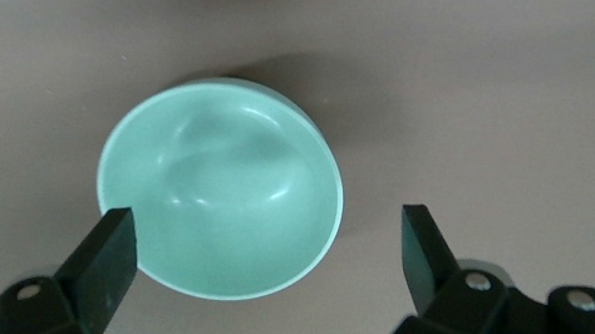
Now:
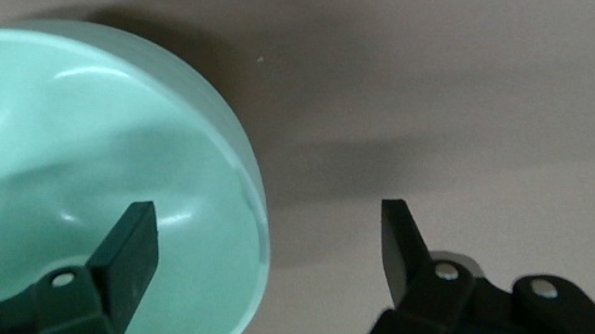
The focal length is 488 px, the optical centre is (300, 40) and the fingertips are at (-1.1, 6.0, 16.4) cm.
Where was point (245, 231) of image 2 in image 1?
[327, 197]
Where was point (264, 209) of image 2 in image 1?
[341, 182]
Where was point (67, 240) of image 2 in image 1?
[200, 214]
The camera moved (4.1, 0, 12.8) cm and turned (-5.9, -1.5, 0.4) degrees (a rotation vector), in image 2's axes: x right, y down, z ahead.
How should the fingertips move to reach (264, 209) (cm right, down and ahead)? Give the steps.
Match in image 1: (341, 182)
Lens distortion: small
With the camera's turn undone = (341, 182) rotated by (5.9, 1.5, -0.4) degrees = (354, 129)
Disparity in x = 354 - 264 = 90 px
Pixels from centre = 354 - 300 = 54 px
Depth = (focal length * move right - pixels from centre * move ahead) / disparity = (488 * 4.1 - 54 * 12.8) / 90 = (2000.8 - 691.2) / 90 = 1309.6 / 90 = 14.6 cm
Right of the camera = (x - centre x) * depth / focal length = (264 - 300) * 14.6 / 488 = -1.1 cm
Down from the camera = (y - centre y) * depth / focal length = (209 - 40) * 14.6 / 488 = 5.1 cm
From the fingertips = (right, down, depth) - fingertips = (-1.1, 5.1, 14.6) - (-1.1, 6.0, 16.4) = (0.0, -0.9, -1.8) cm
Between the fingers? maybe
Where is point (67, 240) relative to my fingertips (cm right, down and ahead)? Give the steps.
Match in image 1: (200, 214)
Lens distortion: small
With the camera's turn undone = (200, 214) rotated by (5.9, 1.5, -0.4) degrees = (217, 159)
Disparity in x = 217 - 67 = 150 px
Pixels from centre = 217 - 300 = -83 px
Depth = (focal length * move right - pixels from centre * move ahead) / disparity = (488 * 4.1 - (-83) * 12.8) / 150 = (2000.8 - (-1062.4)) / 150 = 3063.2 / 150 = 20.4 cm
Right of the camera: about -9.9 cm
Down from the camera: about 8.5 cm
From the fingertips = (right, down, depth) - fingertips = (-9.9, 8.5, 20.4) - (-1.1, 6.0, 16.4) = (-8.8, 2.5, 4.0) cm
Between the fingers? no
